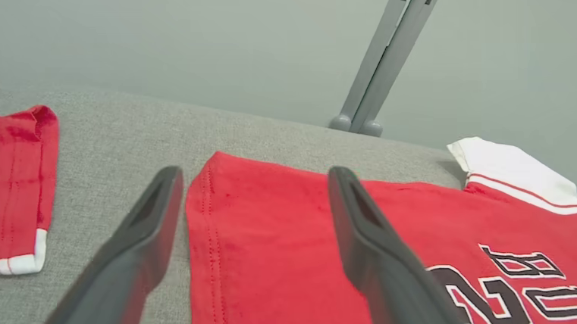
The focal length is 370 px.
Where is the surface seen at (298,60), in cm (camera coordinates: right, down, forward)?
(1.6, -18.0, 65.6)

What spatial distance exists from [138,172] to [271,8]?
42.5 cm

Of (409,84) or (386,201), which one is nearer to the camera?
(386,201)

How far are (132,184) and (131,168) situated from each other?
0.018 meters

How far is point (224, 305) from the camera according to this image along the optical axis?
19.9 cm

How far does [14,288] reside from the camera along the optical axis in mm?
173

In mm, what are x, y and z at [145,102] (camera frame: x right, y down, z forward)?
(-144, -60, 356)

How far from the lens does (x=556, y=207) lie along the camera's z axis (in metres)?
0.391

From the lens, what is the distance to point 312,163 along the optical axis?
1.116 feet

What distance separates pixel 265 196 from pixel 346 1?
0.451 m

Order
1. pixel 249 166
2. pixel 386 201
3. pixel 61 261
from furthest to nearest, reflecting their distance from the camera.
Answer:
pixel 386 201 > pixel 249 166 > pixel 61 261

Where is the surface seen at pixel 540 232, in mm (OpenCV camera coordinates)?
(219, 61, 349)

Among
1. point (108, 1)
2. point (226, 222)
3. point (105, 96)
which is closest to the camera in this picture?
point (226, 222)

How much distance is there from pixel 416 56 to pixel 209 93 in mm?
374

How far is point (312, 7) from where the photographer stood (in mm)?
603

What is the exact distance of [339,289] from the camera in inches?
9.10

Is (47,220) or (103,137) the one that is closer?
(47,220)

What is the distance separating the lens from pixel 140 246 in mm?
74

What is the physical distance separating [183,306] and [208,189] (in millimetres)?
84

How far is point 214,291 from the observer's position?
0.669 feet

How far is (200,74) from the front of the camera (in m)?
0.645

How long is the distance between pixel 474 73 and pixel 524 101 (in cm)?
12.9

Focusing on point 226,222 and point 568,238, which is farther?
point 568,238
